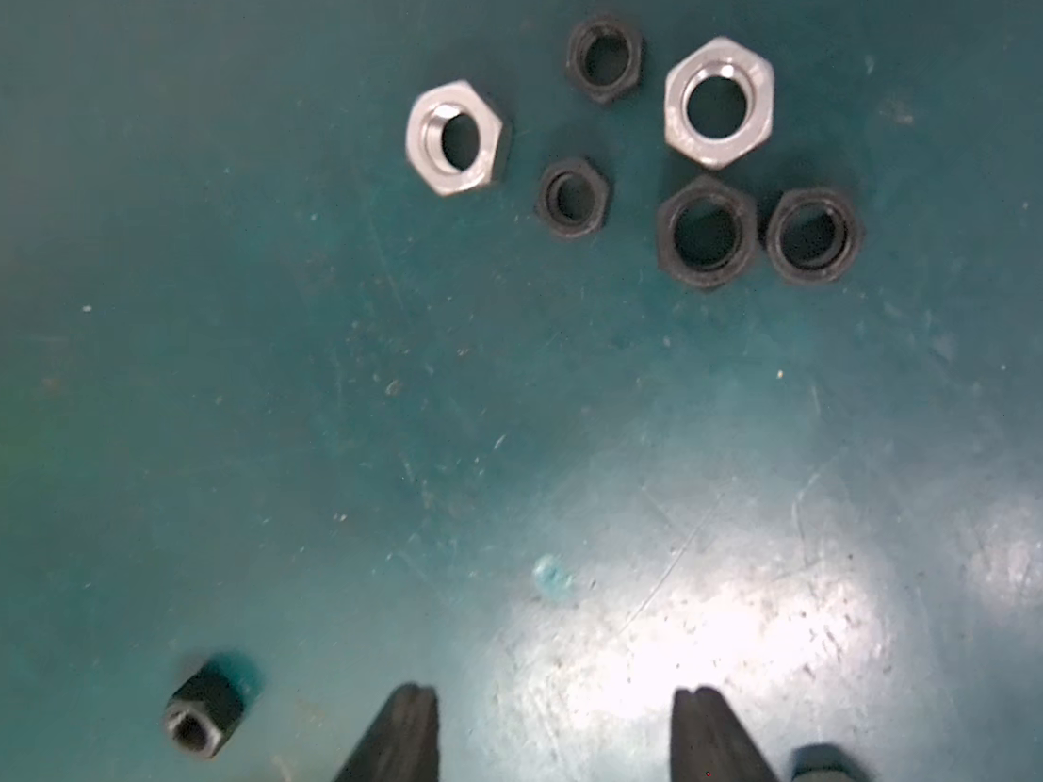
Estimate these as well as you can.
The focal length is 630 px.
Q1. will need to grip the silver nut located at (725, 58), how wide is it
A1. about 0.9 inches

Q2. Give me the depth of the silver nut located at (725, 58).
A2. about 5.6 inches

Q3. The paired black nut located at (813, 231) — depth?
A3. about 6.1 inches

